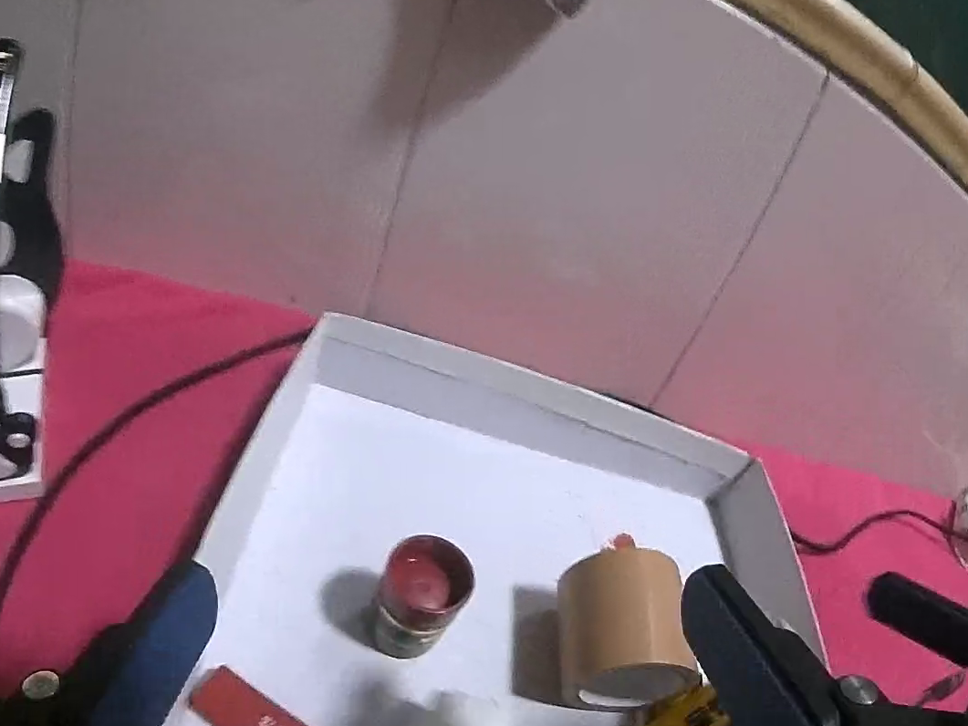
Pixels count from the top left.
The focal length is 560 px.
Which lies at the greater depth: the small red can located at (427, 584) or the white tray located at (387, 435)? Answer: The white tray
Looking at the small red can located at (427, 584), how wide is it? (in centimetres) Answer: 2.5 centimetres
